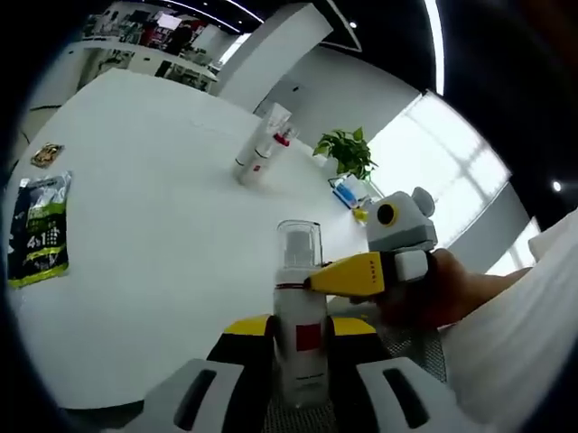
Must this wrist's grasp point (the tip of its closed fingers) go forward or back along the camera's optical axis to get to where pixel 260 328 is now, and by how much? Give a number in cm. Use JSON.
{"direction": "back", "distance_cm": 3.8}

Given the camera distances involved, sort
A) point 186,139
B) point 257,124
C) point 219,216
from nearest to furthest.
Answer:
point 219,216, point 186,139, point 257,124

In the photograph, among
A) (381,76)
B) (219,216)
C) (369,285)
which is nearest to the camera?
(369,285)

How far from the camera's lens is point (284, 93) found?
3.033 meters

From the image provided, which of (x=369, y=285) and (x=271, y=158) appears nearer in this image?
(x=369, y=285)

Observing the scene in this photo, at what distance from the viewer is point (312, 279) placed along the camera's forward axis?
0.324 ft

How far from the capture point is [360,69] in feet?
7.534

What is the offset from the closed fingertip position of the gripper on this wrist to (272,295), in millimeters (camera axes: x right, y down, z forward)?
(-33, 47, 136)

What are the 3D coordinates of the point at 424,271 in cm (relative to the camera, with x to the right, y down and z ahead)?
(10.0, 3.4, 12.3)

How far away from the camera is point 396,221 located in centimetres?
18.4

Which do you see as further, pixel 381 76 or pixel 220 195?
pixel 381 76

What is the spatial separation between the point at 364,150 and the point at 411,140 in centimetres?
174.7

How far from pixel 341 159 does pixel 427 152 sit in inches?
75.00

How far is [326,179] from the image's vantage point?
1.114 metres

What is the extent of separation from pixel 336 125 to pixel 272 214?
281.6 centimetres

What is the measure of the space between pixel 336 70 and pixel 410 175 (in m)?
2.276

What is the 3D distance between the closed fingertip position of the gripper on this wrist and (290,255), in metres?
0.037

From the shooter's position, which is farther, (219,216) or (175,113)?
(175,113)

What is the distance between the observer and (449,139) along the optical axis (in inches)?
71.56

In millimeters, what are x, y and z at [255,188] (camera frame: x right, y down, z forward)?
(-99, -91, 435)

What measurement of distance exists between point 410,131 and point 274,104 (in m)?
2.687

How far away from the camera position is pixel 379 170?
244.9 centimetres

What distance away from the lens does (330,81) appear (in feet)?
8.481

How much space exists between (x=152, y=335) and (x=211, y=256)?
0.132m

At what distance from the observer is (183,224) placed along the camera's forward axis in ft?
0.749

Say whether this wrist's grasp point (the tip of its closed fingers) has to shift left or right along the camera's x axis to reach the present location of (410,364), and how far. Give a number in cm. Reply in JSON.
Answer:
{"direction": "right", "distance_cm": 4.6}

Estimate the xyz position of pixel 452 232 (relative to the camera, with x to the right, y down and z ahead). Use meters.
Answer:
(2.073, 0.061, 1.927)
